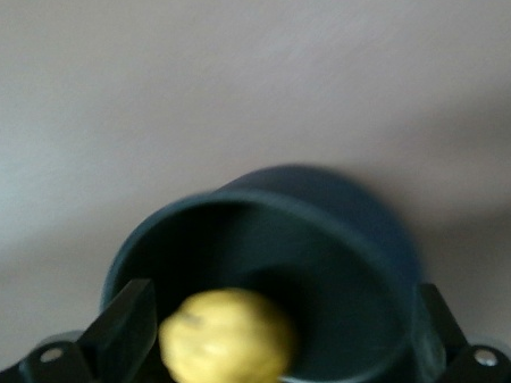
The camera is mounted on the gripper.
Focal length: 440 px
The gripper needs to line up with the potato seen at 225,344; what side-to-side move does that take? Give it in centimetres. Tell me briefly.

3.4 centimetres left, roughly.

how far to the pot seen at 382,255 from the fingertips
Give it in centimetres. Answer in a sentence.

The gap is 6.2 centimetres.

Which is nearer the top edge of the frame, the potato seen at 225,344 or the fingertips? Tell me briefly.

The fingertips are closer to the top edge than the potato seen at 225,344.

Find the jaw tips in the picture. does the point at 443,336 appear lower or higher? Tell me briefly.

The point at 443,336 is lower in the picture.

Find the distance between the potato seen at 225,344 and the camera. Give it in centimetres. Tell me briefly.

21.5 centimetres or so.

